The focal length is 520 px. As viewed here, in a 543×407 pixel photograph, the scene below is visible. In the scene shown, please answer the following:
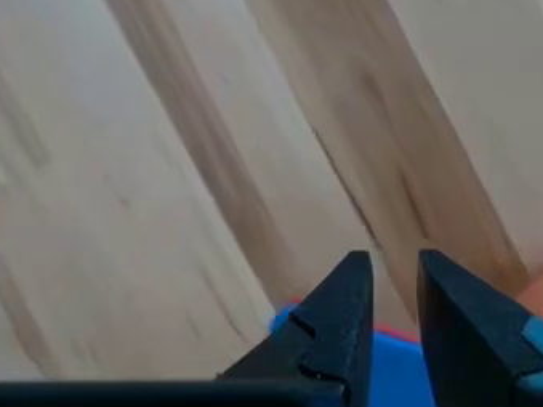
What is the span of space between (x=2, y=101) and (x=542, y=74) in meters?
0.198

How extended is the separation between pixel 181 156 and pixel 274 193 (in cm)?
3.7

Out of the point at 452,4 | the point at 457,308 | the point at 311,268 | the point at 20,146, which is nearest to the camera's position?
the point at 457,308

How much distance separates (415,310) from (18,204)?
0.516 feet

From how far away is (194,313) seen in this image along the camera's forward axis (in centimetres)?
20.6

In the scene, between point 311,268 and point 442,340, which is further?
point 311,268

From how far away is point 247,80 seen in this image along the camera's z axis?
7.38 inches

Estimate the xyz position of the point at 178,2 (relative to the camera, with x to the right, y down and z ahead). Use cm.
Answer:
(-3.2, -7.2, 18.9)

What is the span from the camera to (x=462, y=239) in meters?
0.177

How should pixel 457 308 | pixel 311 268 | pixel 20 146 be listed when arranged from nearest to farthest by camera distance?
pixel 457 308, pixel 311 268, pixel 20 146

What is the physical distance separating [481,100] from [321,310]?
0.123 meters

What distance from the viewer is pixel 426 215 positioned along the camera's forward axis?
0.587 ft

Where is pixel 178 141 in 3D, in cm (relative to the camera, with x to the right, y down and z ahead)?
(-3.3, -2.3, 19.7)

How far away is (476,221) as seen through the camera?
0.574ft

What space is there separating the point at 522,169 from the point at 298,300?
0.093 metres

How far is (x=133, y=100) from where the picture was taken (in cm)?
19.9

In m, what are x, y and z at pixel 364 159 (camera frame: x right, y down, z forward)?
(0.033, -0.016, 0.181)

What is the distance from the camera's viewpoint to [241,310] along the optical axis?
201mm

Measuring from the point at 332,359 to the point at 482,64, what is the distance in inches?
5.47

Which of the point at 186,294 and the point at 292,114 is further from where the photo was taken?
the point at 186,294

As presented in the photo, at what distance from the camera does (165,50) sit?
0.633ft

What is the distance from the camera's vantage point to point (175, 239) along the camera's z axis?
0.203 m

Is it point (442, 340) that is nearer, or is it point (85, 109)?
point (442, 340)
